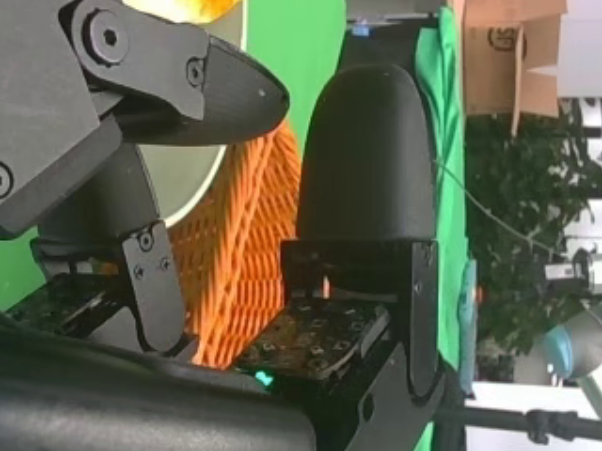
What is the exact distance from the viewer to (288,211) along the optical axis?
48.5cm

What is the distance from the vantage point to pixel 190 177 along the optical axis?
1.006 ft

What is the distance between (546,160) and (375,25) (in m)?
3.589

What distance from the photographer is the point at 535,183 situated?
4.691 metres

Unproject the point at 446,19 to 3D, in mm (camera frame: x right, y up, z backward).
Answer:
(277, 390, -1386)

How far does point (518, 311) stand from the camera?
4368 millimetres

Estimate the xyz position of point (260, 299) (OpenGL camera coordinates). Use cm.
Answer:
(-2.8, -5.2, -51.4)

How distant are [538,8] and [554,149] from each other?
2.538 meters

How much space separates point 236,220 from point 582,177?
473.7 centimetres

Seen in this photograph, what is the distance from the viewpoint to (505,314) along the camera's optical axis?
4382mm

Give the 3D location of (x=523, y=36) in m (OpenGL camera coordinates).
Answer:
(0.725, 0.614, -2.365)

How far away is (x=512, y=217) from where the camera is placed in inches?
186.76

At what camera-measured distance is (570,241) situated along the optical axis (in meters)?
4.798

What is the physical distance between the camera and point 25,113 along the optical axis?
0.334ft

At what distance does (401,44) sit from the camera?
1340 mm
